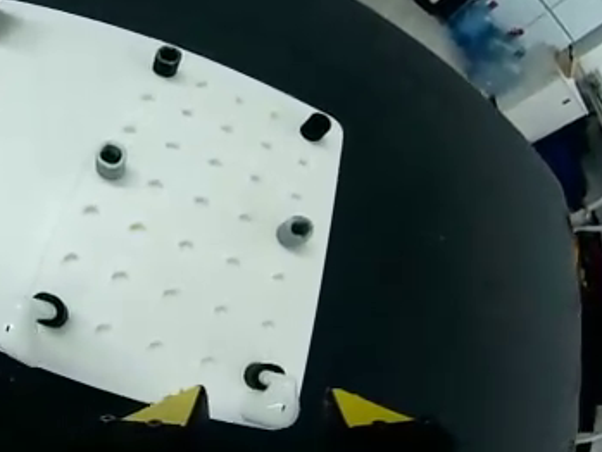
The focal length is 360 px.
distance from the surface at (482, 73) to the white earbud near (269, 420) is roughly 270.5 cm
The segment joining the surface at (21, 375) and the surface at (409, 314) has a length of 18.5 cm.
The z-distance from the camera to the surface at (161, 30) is 17.3 cm.
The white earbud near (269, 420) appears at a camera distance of 12.6 cm.
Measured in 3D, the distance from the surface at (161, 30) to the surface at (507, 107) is 260.6 cm.
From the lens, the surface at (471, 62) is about 229.0 cm away.
